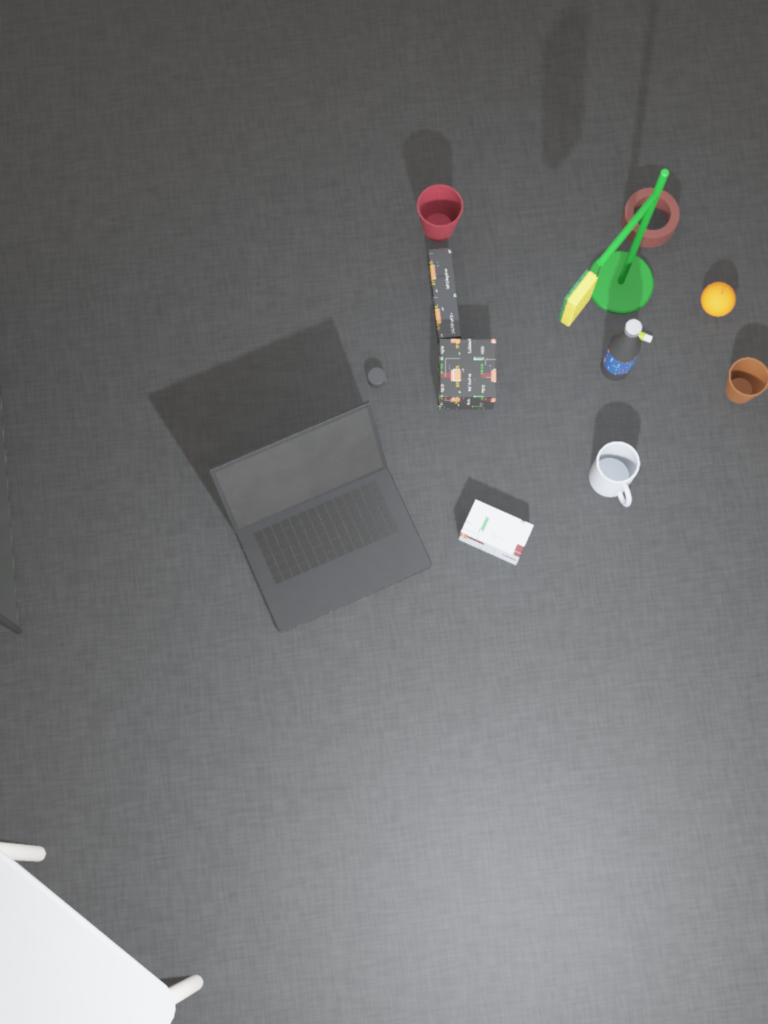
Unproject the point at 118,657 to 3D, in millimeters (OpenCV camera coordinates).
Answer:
(-512, 281, 2969)

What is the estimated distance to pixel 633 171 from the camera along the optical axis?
321.2 cm

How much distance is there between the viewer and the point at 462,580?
3007 millimetres

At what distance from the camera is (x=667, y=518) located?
3.04m

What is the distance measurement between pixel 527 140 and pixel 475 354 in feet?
1.72

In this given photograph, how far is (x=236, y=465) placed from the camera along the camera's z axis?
2.87 m

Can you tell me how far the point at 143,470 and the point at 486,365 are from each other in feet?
2.33

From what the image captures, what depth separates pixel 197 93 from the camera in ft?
10.66

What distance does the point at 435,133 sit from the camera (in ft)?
10.60

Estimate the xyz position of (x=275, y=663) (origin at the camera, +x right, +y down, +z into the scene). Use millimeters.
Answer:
(-209, 292, 2968)

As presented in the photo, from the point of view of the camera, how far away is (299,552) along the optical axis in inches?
118.33

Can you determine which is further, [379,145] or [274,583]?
[379,145]

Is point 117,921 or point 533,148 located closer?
point 117,921

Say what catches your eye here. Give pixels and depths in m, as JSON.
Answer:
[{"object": "box", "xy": [495, 532], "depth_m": 2.955}, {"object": "laptop", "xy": [320, 517], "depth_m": 3.023}]

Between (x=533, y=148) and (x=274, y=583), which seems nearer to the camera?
(x=274, y=583)

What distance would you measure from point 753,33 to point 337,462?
4.315 ft

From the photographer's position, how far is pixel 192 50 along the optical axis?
327.2 centimetres

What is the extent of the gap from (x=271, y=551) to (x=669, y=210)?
1.07m
